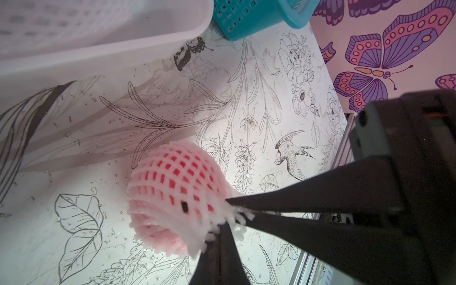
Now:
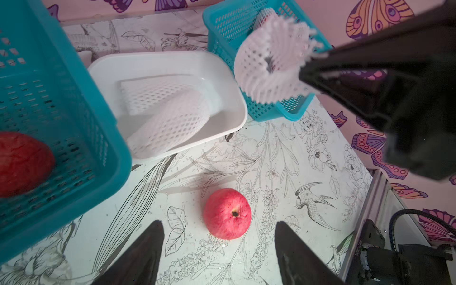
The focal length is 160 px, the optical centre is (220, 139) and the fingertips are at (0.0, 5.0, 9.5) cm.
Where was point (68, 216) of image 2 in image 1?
out of view
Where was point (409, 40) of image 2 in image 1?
out of view
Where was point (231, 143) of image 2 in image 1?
[186, 74]
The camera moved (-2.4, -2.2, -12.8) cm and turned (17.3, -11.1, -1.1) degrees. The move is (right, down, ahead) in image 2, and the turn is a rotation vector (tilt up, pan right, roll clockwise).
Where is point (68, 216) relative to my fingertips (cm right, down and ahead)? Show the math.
Match in image 1: out of view, so can't triangulate
Depth ≈ 13.8 cm
Right of the camera ≈ -13.1 cm
Down from the camera ≈ 6.2 cm
From the fingertips = (right, down, depth) - fingertips = (-13.1, 6.2, 13.8) - (0.0, 5.0, 9.5) = (-13.1, 1.2, 4.3) cm
Between the fingers? no
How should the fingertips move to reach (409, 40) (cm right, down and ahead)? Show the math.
Match in image 1: out of view, so can't triangulate
Depth ≈ 9.6 cm
Right of the camera ≈ 11.4 cm
Down from the camera ≈ -5.6 cm
From the fingertips = (right, down, depth) - fingertips = (11.4, -5.6, 9.6) - (0.0, 5.0, 9.5) = (11.4, -10.6, 0.1) cm
Between the fingers? no
